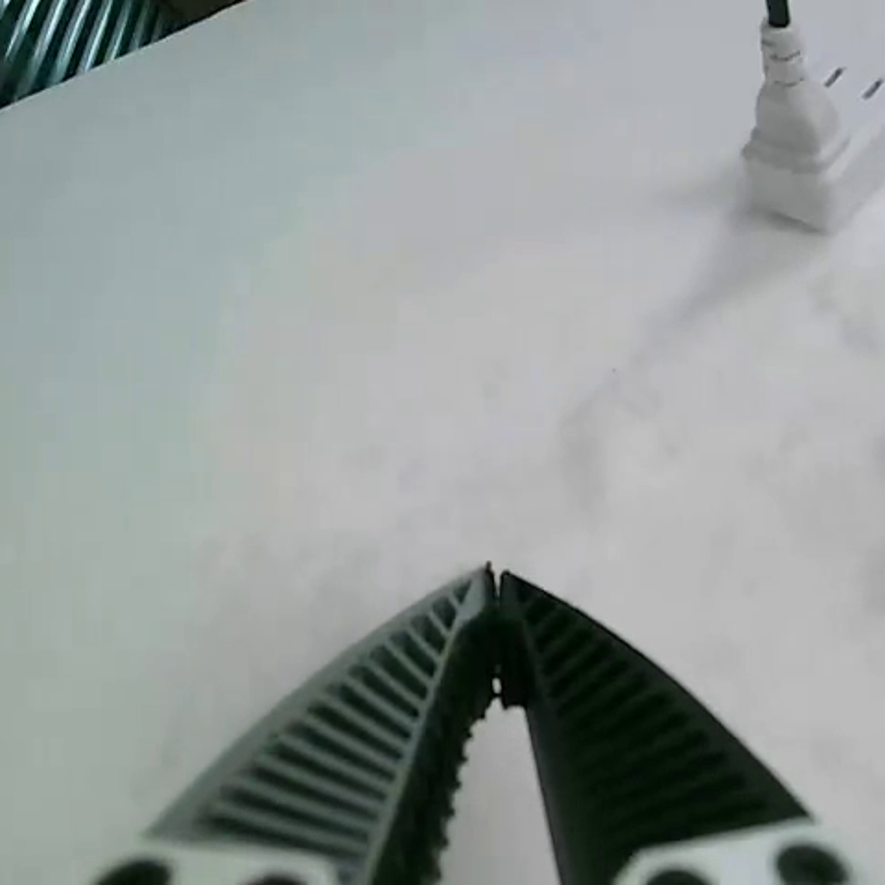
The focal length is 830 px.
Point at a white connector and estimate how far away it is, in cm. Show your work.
Position in the image: (841, 120)
Edges: (822, 227), (847, 57)
Apparent span = √((847 - 822)² + (227 - 57)²) = 172 px
True span ≈ 4.4 cm
Distance = focal length × true span / apparent span = 830 × 4.4 / 172 = 21.2 cm
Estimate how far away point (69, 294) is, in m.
0.330
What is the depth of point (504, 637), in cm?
12.0
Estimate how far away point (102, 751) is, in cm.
21.9
